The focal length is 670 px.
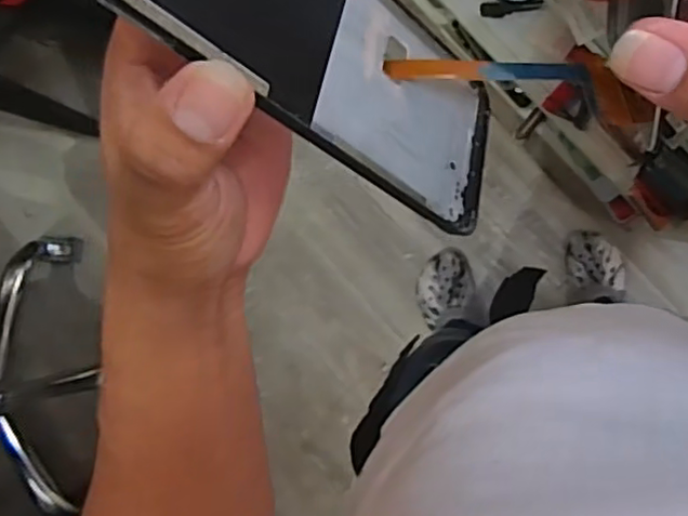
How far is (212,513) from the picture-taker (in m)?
0.33

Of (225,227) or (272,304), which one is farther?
(272,304)

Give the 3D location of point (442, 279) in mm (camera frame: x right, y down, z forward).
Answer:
(204, 40, 1339)

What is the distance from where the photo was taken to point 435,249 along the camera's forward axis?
4.637 ft

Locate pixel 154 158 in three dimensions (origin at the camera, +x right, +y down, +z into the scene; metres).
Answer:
(-0.047, -0.027, 0.189)

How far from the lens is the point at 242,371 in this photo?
33.2 cm

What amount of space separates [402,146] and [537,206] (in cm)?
116.6

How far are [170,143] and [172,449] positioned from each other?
0.557ft

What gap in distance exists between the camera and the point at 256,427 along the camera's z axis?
35.6 cm

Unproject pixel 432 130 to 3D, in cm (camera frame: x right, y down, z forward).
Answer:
(3.4, -4.9, 25.0)

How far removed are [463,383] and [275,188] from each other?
0.15m

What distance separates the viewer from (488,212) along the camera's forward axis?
4.614 ft

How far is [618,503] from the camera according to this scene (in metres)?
0.22

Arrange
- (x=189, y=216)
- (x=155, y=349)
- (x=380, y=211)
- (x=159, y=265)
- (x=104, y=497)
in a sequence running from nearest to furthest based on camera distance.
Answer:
1. (x=189, y=216)
2. (x=159, y=265)
3. (x=155, y=349)
4. (x=104, y=497)
5. (x=380, y=211)

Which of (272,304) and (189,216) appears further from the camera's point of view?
(272,304)

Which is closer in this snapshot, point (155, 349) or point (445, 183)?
point (445, 183)

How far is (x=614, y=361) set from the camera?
1.082 ft

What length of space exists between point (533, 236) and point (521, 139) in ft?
0.66

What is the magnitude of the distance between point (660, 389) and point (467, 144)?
147mm

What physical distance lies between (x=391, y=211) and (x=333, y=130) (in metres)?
1.17

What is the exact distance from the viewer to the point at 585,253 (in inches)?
49.51

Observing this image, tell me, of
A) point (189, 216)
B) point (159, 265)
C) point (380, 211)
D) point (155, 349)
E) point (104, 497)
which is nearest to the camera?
point (189, 216)

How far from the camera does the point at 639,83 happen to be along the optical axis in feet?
0.54
